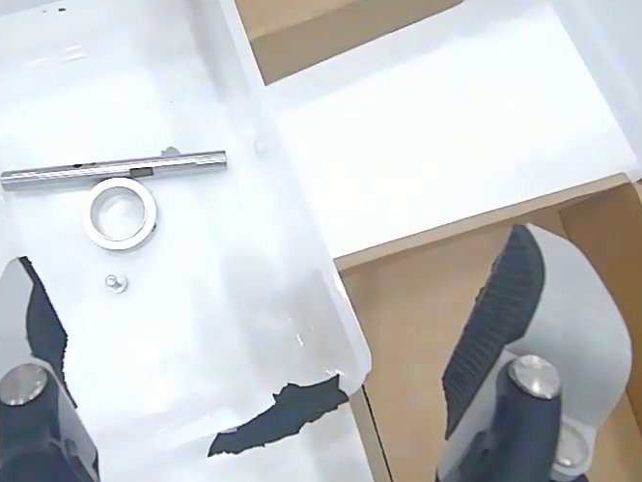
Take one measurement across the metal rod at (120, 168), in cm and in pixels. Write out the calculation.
Real span ≈ 15.1 cm
Edges: (2, 183), (225, 156)
Span in pixels = √((225 − 2)² + (183 − 156)²) = 225 px
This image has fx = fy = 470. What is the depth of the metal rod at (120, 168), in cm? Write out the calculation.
Depth = focal length × real span ÷ span in pixels = 470 × 15.1 ÷ 225 = 31.5 cm
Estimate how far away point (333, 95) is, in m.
0.367
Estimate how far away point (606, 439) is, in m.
0.327
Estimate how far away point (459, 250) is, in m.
0.341
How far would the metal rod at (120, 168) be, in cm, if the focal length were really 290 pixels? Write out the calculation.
Depth = focal length × real span ÷ span in pixels = 290 × 15.1 ÷ 225 = 19.5 cm
